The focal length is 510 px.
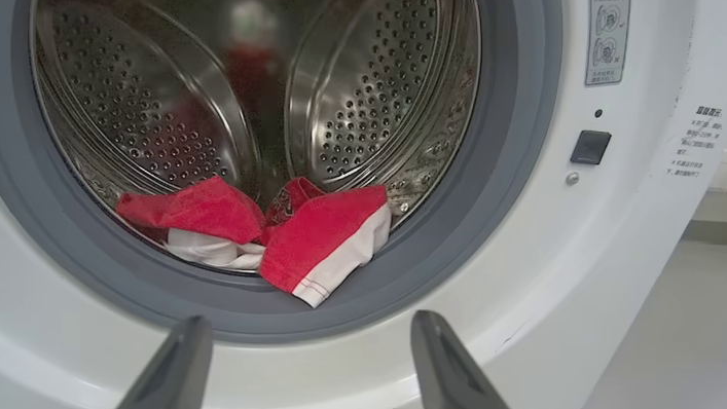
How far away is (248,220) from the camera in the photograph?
16.07 inches

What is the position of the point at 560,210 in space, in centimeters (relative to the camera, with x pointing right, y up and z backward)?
(14.1, -0.5, -37.2)

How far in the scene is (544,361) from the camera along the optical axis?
1.379 feet

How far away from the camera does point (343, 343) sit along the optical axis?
0.392 meters

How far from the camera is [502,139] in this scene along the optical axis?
0.337 m

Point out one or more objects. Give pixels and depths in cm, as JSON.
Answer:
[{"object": "steel drum", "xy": [378, 67], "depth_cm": 65.1}]

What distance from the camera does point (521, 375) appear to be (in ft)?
1.389

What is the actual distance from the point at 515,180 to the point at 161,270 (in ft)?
0.862

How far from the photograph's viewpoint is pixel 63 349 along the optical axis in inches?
13.14

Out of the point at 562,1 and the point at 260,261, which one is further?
the point at 260,261

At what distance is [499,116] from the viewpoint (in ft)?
1.124

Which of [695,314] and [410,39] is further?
[695,314]

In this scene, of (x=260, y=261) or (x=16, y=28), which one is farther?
(x=260, y=261)

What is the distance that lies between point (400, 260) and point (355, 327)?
0.062 meters

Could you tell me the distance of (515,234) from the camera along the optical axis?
1.230 ft

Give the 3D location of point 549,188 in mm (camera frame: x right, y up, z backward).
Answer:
(129, 10, -362)

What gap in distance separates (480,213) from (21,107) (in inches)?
11.43

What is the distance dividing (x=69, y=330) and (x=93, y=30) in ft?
1.153
